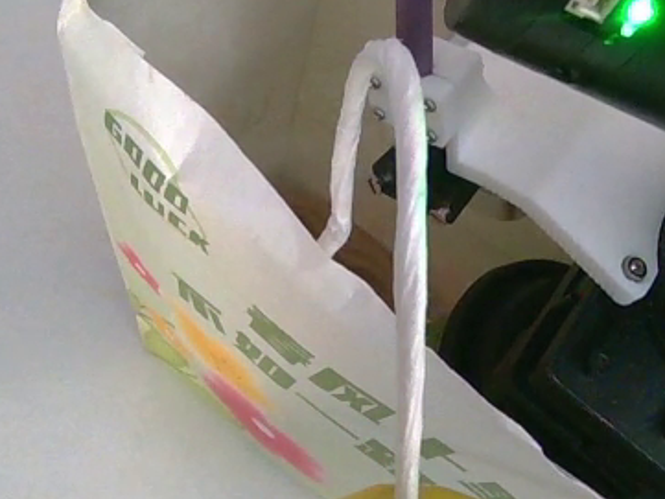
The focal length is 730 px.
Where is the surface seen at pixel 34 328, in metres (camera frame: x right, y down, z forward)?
(-0.148, 0.040, 0.375)

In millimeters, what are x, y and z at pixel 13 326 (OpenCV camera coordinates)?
(-157, 39, 373)

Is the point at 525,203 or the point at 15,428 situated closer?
the point at 525,203

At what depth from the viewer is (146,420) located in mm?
366

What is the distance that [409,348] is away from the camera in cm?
7.7

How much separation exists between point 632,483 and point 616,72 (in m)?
0.109

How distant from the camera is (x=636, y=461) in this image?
0.153 metres

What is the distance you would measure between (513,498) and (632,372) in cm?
4.4

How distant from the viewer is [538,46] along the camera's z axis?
0.291ft

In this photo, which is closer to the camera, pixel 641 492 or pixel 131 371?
pixel 641 492

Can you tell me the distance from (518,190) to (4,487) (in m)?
0.292

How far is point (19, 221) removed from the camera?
395 mm

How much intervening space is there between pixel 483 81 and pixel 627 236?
0.162 ft

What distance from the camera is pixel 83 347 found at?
0.375m

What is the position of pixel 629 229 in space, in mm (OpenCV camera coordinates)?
(69, -5, 162)

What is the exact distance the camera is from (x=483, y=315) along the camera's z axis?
9.91 inches

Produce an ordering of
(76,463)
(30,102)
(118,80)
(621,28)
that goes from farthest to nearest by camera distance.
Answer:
(30,102) → (76,463) → (118,80) → (621,28)

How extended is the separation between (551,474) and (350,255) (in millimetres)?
270

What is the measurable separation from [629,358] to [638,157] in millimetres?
48

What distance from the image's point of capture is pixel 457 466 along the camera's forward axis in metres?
0.139

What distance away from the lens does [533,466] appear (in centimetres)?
12.6

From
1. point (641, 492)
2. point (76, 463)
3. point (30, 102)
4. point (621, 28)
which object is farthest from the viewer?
point (30, 102)

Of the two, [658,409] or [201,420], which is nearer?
[658,409]
